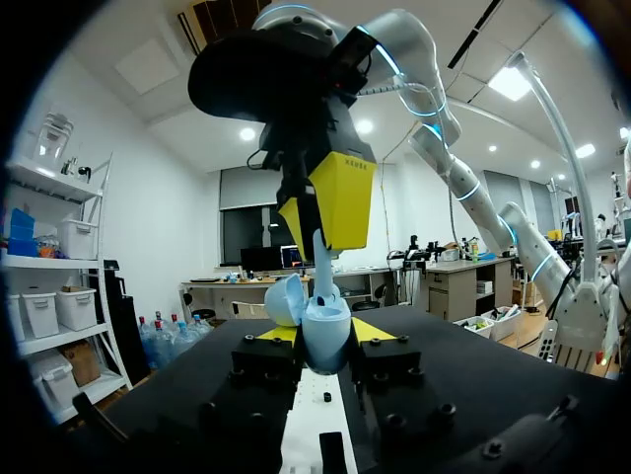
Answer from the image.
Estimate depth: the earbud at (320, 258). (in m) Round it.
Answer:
0.1 m.
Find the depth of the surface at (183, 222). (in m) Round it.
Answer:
2.4 m.
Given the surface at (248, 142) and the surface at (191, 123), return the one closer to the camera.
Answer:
The surface at (191, 123).
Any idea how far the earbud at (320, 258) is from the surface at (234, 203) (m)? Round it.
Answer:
3.4 m.
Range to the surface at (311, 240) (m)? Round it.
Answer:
0.1 m.
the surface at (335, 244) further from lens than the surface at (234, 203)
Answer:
No.
